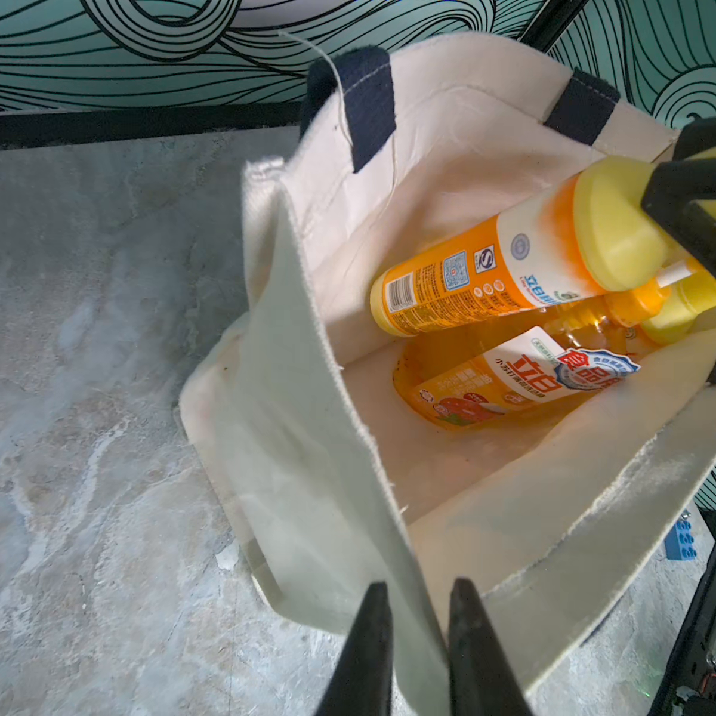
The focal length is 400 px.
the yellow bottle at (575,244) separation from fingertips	147 mm
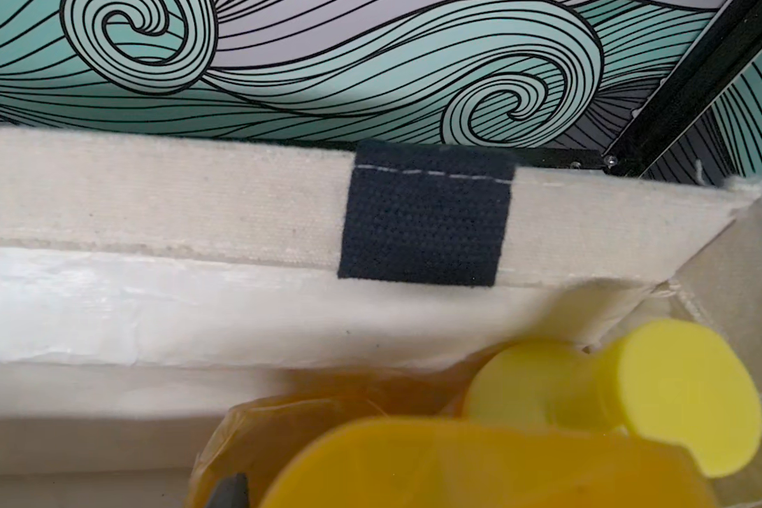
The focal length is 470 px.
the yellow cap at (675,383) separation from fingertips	71 mm
